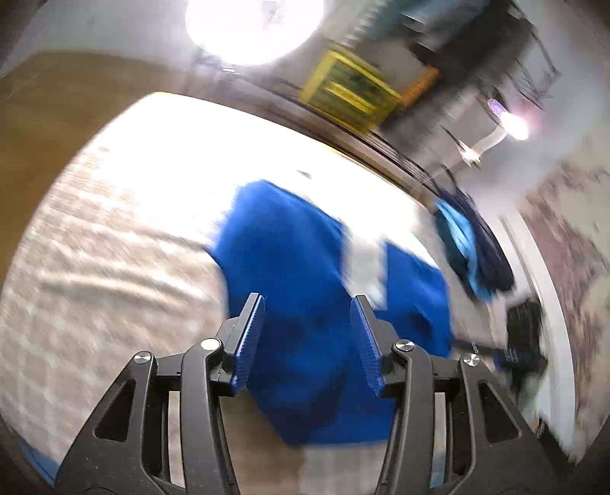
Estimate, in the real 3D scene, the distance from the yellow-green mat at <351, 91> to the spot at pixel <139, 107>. 0.787m.
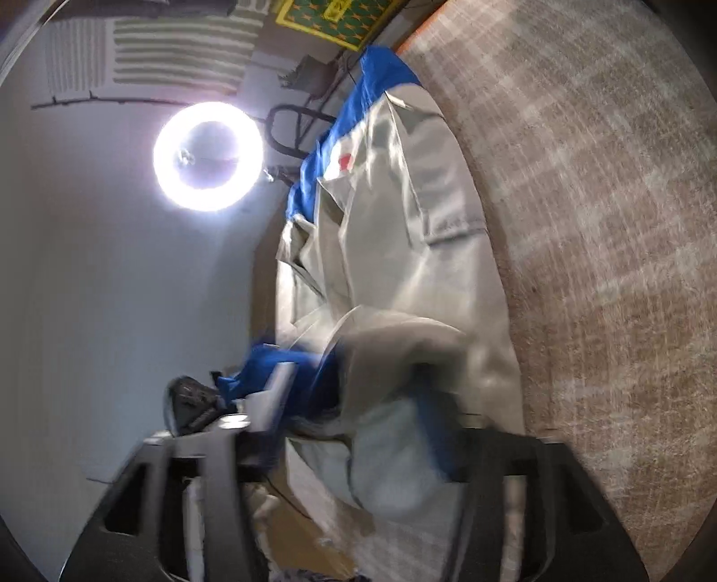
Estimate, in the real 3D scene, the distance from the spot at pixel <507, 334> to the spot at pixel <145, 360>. 2.744m.
